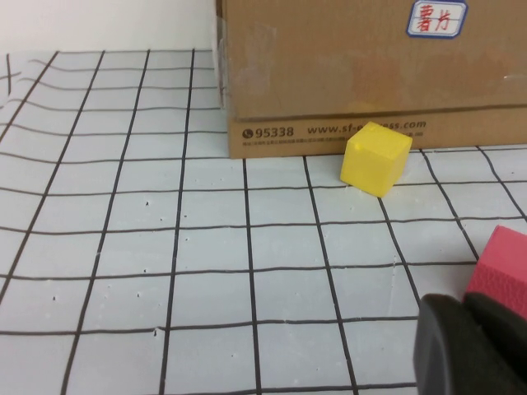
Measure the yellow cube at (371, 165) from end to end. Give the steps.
Actual size ≈ 5.0 cm
Opposite edges: (361, 190), (387, 127)
Size in the image = √((387 − 361)² + (190 − 127)²) = 68 px
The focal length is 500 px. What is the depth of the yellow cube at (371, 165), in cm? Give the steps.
Distance from the camera = focal length × actual size ÷ size in the image = 500 × 5.0 ÷ 68 = 36.8 cm
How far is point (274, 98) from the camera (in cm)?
36.4
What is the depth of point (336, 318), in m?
0.287
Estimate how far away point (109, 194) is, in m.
0.369
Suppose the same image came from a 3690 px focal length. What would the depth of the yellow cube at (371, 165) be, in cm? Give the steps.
Distance from the camera = focal length × actual size ÷ size in the image = 3690 × 5.0 ÷ 68 = 271.3 cm
